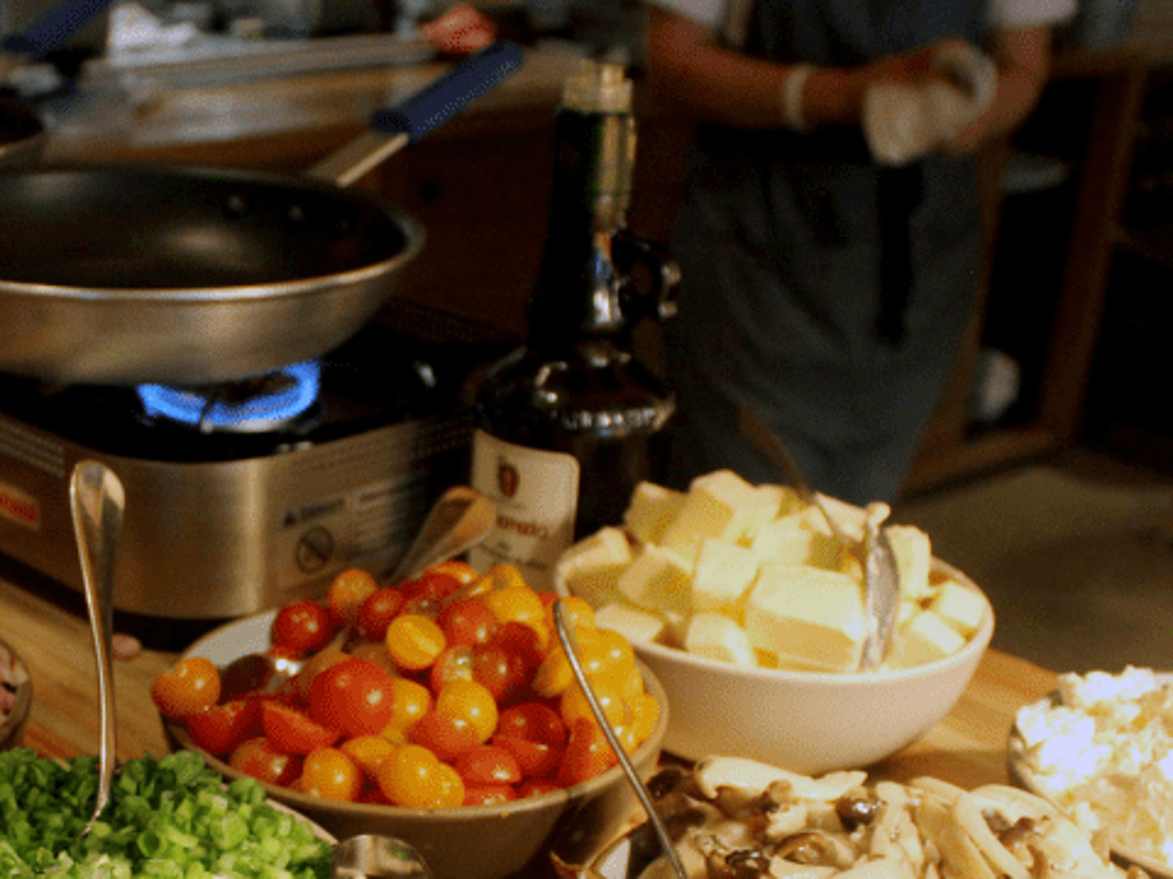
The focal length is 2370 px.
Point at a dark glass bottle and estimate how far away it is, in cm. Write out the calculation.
Location: (577, 350)
Edge pixels: (538, 584), (621, 67)
Apparent size = √((621 - 538)² + (584 - 67)²) = 524 px
Actual size ≈ 22.2 cm
Depth = focal length · actual size / apparent size = 2370 · 22.2 / 524 = 100.4 cm
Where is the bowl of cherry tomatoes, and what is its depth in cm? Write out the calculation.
Location: (426, 719)
Edge pixels: (157, 680), (656, 758)
Apparent size = √((656 - 157)² + (758 - 680)²) = 505 px
Actual size ≈ 18.7 cm
Depth = focal length · actual size / apparent size = 2370 · 18.7 / 505 = 87.8 cm
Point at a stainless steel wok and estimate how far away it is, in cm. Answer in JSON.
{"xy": [152, 255], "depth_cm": 121.0}
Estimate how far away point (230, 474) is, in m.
1.024
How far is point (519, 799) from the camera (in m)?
0.852
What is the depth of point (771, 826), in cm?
81.8
